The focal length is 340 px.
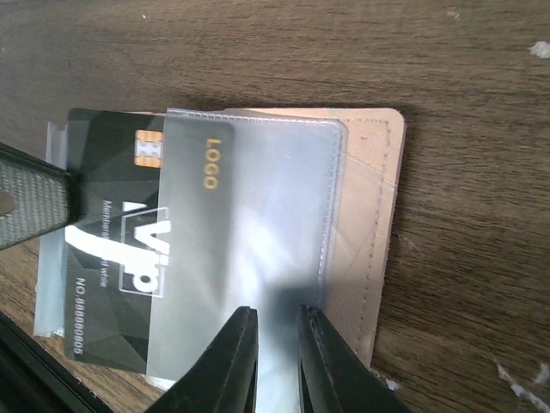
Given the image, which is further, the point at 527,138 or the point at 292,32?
the point at 292,32

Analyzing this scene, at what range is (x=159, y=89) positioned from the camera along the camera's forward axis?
142 mm

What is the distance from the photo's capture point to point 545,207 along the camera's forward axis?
0.250ft

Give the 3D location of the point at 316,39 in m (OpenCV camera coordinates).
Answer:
(0.014, -0.054, 0.108)

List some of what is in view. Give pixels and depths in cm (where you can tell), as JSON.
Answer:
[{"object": "clear sleeve", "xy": [258, 206]}, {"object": "dark blue credit card", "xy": [112, 258], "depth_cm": 11.0}]

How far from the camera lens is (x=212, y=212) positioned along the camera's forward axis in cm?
10.3

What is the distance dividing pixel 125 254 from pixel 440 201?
0.313ft

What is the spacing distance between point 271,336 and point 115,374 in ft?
0.28

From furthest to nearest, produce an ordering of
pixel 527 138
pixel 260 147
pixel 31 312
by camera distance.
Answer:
1. pixel 31 312
2. pixel 260 147
3. pixel 527 138

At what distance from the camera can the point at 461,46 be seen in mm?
87

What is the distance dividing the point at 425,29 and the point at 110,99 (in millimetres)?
137

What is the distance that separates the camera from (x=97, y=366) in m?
0.15

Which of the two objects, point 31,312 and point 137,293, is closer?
point 137,293

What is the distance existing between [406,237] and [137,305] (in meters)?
0.09

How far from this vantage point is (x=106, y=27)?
0.17 meters

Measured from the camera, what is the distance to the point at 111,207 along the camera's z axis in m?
0.11

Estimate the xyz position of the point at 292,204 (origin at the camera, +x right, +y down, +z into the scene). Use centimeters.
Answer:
(0.6, -0.1, 9.8)

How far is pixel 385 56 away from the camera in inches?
3.80
